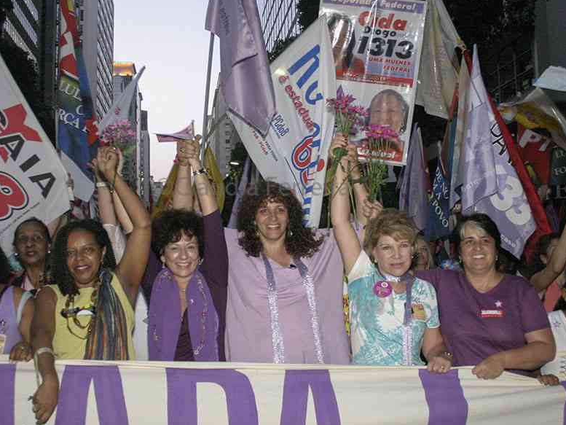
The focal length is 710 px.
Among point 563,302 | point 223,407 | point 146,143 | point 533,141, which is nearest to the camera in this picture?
point 223,407

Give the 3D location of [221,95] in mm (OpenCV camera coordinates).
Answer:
(-457, -871, 5333)

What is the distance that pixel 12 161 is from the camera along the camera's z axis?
5449mm

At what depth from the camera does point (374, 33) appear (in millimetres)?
6937

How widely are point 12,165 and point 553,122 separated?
6.21m

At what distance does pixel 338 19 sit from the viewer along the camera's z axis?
6995 mm

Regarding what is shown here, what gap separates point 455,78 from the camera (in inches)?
296

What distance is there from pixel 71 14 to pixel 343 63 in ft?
9.49

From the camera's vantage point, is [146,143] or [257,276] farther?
[146,143]

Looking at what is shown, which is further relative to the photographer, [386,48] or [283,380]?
[386,48]

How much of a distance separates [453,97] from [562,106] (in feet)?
45.3

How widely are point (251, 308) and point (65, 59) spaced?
479 centimetres

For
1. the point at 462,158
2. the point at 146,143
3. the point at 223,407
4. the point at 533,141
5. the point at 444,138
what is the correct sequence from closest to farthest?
the point at 223,407 < the point at 462,158 < the point at 444,138 < the point at 533,141 < the point at 146,143

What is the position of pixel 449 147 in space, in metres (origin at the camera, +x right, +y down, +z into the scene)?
(1.61, -0.63, 6.91)

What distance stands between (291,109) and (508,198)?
1.91m

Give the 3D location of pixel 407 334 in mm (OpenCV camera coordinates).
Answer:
(608, 593, 3491)

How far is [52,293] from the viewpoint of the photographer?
11.6 ft

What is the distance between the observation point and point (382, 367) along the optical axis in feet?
11.3

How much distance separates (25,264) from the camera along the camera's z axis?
472 centimetres

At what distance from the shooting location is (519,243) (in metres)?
5.30

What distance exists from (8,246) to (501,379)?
14.1 ft

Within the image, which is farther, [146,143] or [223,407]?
[146,143]

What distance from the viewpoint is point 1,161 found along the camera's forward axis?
17.8 ft
